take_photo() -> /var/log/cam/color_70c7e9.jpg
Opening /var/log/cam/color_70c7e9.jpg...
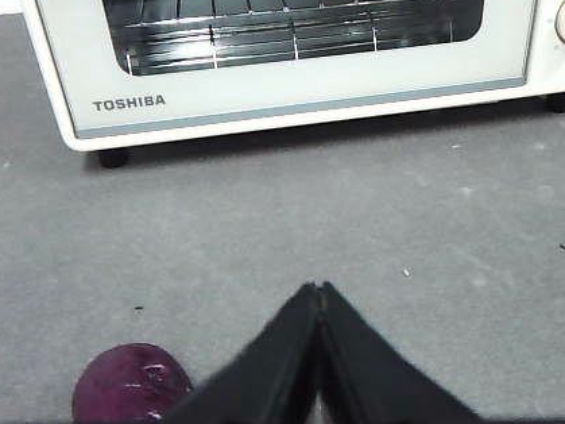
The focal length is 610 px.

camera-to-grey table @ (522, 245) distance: 319 mm
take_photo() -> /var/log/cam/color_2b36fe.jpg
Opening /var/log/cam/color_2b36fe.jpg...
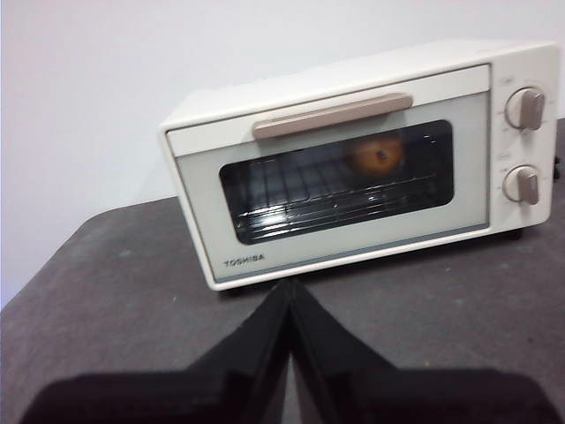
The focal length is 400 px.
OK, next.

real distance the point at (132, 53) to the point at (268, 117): 476 mm
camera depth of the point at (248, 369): 78 mm
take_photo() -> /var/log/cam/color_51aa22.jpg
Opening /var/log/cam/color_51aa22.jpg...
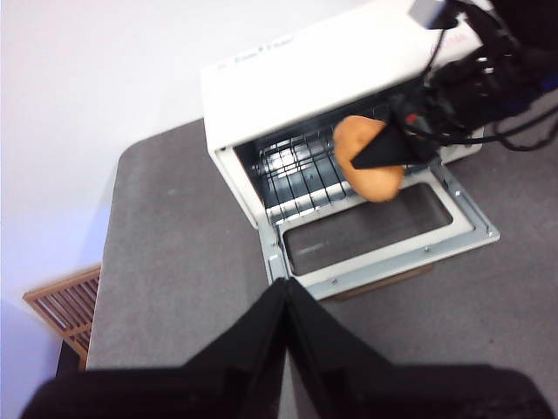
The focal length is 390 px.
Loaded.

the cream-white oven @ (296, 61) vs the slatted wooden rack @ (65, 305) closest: the cream-white oven
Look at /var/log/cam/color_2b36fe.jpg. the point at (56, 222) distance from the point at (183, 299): 492 mm
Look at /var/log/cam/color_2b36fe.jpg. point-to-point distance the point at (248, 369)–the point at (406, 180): 344 mm
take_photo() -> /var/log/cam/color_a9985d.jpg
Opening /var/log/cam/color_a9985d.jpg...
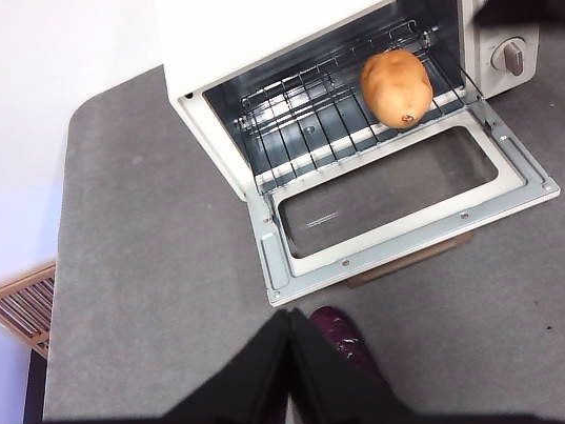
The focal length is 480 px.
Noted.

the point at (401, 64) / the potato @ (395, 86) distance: 25 mm
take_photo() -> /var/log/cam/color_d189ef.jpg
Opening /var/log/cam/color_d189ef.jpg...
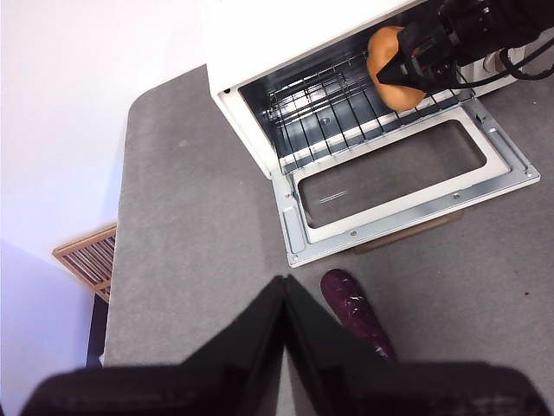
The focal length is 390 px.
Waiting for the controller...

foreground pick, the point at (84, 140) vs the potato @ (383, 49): the potato @ (383, 49)
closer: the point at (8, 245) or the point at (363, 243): the point at (363, 243)
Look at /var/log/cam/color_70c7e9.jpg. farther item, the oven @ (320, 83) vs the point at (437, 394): the oven @ (320, 83)
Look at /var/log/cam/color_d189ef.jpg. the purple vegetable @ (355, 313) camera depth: 416 mm
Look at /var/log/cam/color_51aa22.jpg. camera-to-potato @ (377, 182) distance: 479 mm
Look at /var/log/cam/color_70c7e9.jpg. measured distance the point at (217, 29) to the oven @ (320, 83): 72 mm
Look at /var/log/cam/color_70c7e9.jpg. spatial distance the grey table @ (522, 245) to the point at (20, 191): 308 mm
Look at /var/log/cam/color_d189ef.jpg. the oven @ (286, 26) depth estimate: 449 mm
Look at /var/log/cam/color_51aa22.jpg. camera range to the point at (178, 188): 785 mm
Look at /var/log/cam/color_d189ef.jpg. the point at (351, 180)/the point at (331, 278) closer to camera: the point at (331, 278)
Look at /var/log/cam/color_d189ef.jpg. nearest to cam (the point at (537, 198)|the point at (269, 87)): the point at (537, 198)
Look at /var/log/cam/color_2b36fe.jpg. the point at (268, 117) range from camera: 351 mm
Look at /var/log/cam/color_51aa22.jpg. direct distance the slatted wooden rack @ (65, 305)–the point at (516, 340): 1269 mm
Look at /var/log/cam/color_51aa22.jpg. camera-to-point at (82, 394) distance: 53 mm
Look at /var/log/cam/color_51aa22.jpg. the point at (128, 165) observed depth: 890 mm
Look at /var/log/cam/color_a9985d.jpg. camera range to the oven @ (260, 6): 474 mm
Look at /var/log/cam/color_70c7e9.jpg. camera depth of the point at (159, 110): 379 mm
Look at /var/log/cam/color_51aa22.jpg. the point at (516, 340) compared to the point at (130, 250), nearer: the point at (516, 340)
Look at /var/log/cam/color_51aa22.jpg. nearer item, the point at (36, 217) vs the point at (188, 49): the point at (188, 49)
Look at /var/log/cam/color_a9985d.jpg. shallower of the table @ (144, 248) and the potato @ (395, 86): the potato
